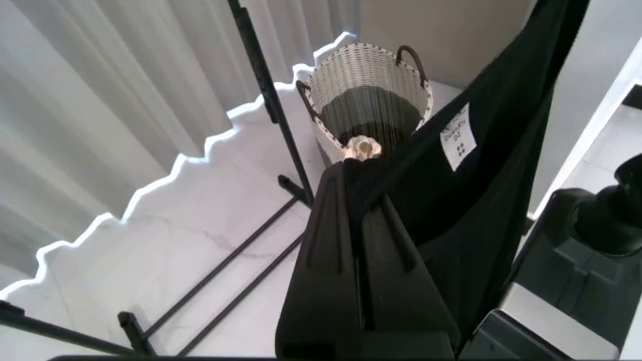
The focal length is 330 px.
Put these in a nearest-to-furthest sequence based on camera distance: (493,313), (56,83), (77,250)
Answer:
1. (493,313)
2. (56,83)
3. (77,250)

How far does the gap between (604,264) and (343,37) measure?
4.752 feet

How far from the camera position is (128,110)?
47.66 inches

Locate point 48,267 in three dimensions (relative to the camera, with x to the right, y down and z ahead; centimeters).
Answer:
(-102.4, 32.3, 122.4)

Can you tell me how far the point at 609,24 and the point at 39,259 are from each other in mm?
1813

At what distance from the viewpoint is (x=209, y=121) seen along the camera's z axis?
145.9cm

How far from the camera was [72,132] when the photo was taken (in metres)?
1.106

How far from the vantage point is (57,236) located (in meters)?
1.261

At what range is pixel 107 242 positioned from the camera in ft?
4.156

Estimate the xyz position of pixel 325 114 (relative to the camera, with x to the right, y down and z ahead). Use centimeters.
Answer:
(2.2, -23.2, 113.2)

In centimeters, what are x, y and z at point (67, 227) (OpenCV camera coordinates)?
(-98.8, 17.7, 127.1)

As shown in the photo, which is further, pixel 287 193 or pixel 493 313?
pixel 287 193

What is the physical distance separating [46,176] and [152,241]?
0.413 meters

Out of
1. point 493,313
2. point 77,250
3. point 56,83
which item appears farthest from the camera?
point 77,250

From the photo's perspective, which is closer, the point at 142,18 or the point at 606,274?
the point at 606,274

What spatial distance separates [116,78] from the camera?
1.111 m

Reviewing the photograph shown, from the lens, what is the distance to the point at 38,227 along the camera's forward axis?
3.902ft

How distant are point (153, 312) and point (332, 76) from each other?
0.991 meters

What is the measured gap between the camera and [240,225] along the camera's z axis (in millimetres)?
1253

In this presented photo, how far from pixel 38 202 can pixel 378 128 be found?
4.129 feet

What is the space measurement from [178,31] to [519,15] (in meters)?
1.260

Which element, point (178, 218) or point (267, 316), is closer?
point (267, 316)

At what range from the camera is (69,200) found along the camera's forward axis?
122.1 cm
